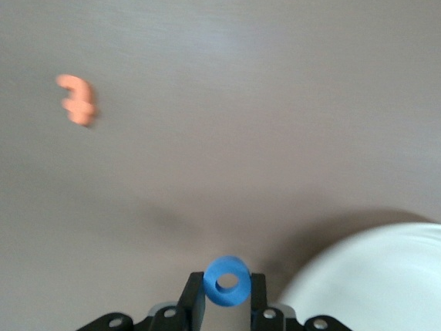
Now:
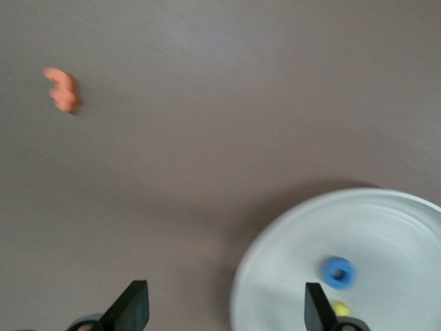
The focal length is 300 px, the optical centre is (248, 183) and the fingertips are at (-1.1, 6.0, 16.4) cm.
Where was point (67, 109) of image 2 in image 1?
[83, 122]
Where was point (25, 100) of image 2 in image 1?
[32, 110]
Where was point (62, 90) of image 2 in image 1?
[78, 100]
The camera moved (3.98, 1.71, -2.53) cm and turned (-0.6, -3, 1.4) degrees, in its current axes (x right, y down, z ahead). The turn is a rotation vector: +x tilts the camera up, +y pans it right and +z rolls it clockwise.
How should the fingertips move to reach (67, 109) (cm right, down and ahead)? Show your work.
Same point in image 1: (83, 122)
Lens distortion: small
With the camera's turn undone = (83, 122) rotated by (0.6, 3, -1.4) degrees = (101, 124)
Shift in x = 101 - 67 = 34 px
Pixels from centre = 101 - 248 = -147 px
Depth = (focal length × move right - pixels from centre × move ahead) / shift = (300 × 3.98 - (-147) × (-2.53)) / 34 = (1194 - 371.91) / 34 = 822.09 / 34 = 24.2 cm
Right of the camera ≈ -14.9 cm
Down from the camera ≈ -6.0 cm
Offset = (right, down, depth) - fingertips = (-14.9, -6.0, 24.2) - (-1.1, 6.0, 16.4) = (-13.8, -12.0, 7.8) cm
Between the fingers? no
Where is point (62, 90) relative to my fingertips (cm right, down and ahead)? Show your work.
Same point in image 1: (78, 100)
Lens distortion: small
With the camera's turn undone = (78, 100) rotated by (0.6, 3, -1.4) degrees = (96, 103)
Shift in x = 96 - 62 = 34 px
Pixels from centre = 96 - 248 = -152 px
Depth = (focal length × move right - pixels from centre × move ahead) / shift = (300 × 3.98 - (-152) × (-2.53)) / 34 = (1194 - 384.56) / 34 = 809.44 / 34 = 23.8 cm
Right of the camera ≈ -15.1 cm
Down from the camera ≈ -7.4 cm
Offset = (right, down, depth) - fingertips = (-15.1, -7.4, 23.8) - (-1.1, 6.0, 16.4) = (-14.0, -13.4, 7.4) cm
Between the fingers? no
